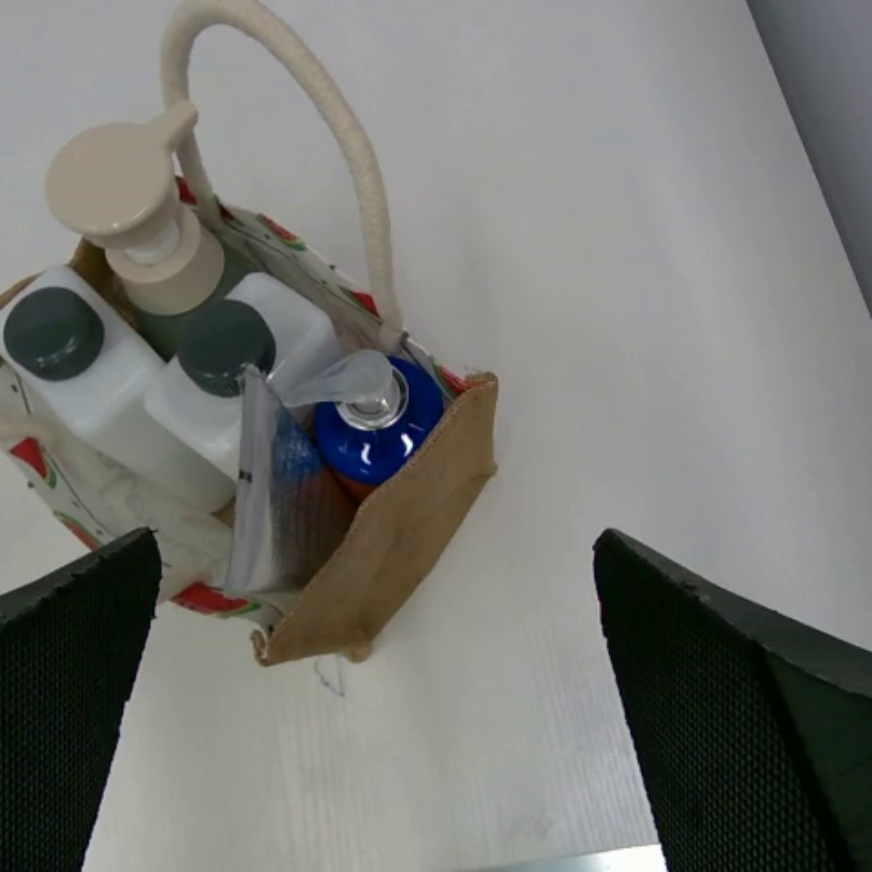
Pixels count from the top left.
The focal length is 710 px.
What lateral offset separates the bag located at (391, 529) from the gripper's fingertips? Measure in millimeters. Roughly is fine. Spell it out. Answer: Right by four millimetres.
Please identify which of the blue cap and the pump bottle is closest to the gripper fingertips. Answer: The blue cap.
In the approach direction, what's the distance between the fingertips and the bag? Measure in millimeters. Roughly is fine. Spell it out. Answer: Eighty-three millimetres.
